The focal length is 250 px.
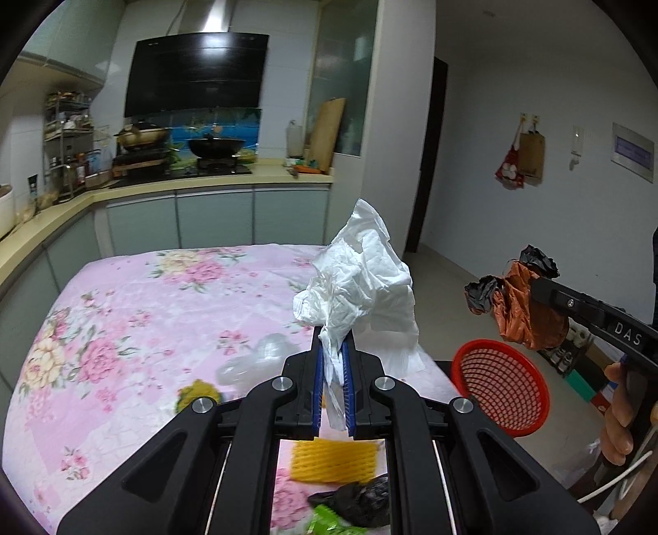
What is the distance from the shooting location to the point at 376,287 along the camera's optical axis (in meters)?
0.11

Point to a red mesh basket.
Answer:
(499, 391)

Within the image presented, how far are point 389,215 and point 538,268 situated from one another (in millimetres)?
1008

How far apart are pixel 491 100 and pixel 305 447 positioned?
242.2 centimetres

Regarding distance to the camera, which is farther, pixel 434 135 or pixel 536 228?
pixel 434 135

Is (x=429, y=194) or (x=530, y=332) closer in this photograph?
(x=530, y=332)

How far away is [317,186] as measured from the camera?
1184 millimetres

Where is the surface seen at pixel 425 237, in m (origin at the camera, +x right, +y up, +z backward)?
(1.009, 0.378, -2.474)

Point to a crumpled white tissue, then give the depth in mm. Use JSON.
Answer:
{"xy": [362, 284], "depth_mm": 116}

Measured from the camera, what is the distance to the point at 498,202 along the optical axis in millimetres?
1640

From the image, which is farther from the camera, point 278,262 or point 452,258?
point 452,258

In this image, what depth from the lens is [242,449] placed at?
46mm

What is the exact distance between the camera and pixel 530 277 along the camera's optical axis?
14.3 cm

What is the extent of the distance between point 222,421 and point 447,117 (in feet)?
8.57

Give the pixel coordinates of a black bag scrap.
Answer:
(357, 500)

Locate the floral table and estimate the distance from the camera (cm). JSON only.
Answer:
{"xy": [135, 305], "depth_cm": 33.4}

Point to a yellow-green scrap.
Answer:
(197, 395)

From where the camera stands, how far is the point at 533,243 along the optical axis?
55.96 inches

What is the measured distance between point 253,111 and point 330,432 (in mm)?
1678

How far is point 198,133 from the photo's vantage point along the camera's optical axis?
1239 millimetres

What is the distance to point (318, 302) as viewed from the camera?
126mm

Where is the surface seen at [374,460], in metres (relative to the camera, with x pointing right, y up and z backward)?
(0.041, -0.168, -0.181)

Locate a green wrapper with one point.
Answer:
(325, 521)
